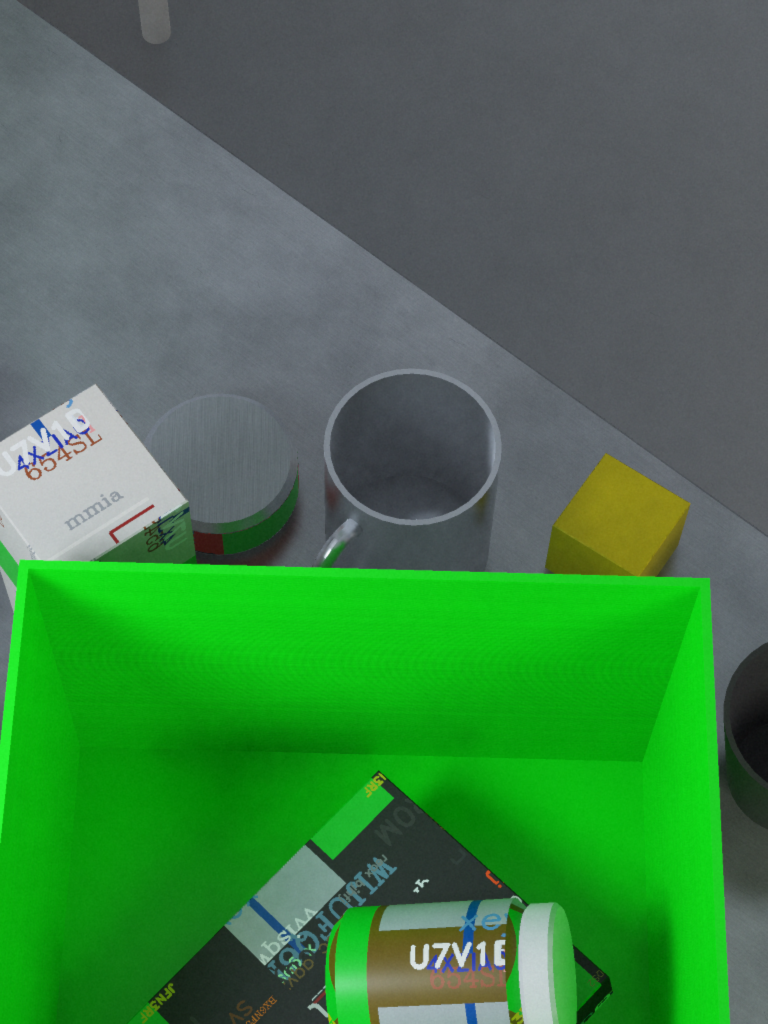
- Please determine how far apart the mug seen at 410,473 and the can seen at 229,469 are. Answer in m. Answer in JSON.
- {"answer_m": 0.10}
- Please determine how far apart the spot at 150,725 and the cube seen at 617,525 are. Answer in m. Answer in JSON.
- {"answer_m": 0.26}
- Please determine how far apart the spot at 292,477 and the spot at 364,7 are. Answer in m. Answer in JSON.
- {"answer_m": 1.13}
- Please determine how far apart the spot at 0,583 and the spot at 279,730 are. Answer in m. Answer in JSON.
- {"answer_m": 0.18}
- Please determine how far apart the spot at 318,783 and the spot at 467,838 are. Answer in m. Answer in JSON.
- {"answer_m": 0.08}
- How far off is the mug seen at 410,473 from whoever took this picture in m? Answer in JSON.
- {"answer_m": 1.26}
- From this vantage point, how far off is the can seen at 229,469 in m? Answer in JSON.
- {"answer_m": 1.22}
